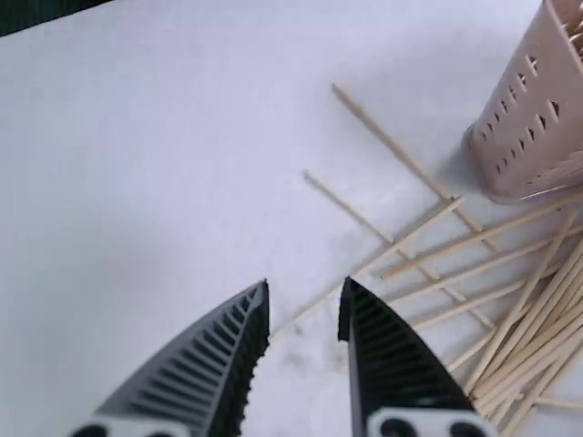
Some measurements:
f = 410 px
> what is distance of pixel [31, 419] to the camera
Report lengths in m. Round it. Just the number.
0.35
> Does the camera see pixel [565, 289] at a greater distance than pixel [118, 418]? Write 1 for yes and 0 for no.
1
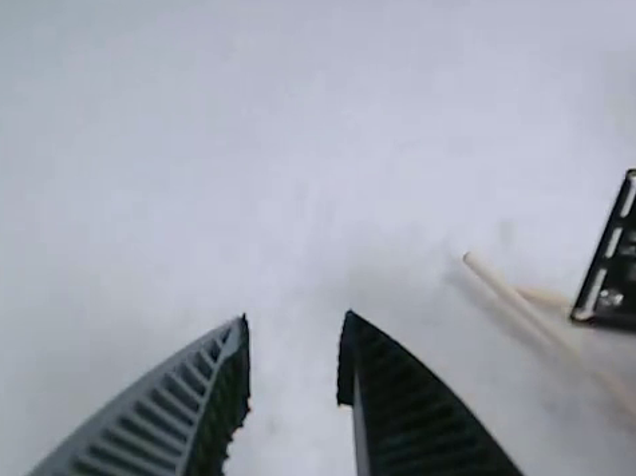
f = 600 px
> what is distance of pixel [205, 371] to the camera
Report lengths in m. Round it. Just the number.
0.11
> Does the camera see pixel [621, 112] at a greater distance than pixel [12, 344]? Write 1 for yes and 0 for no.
1
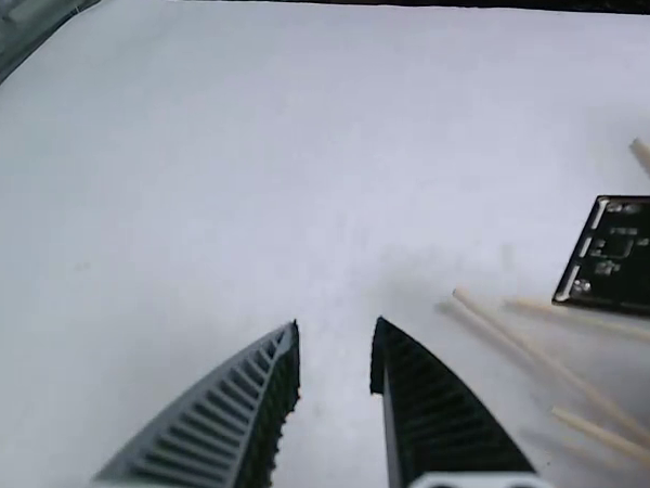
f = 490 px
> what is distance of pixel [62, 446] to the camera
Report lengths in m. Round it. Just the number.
0.23
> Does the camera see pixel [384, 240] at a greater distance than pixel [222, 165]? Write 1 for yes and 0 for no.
0
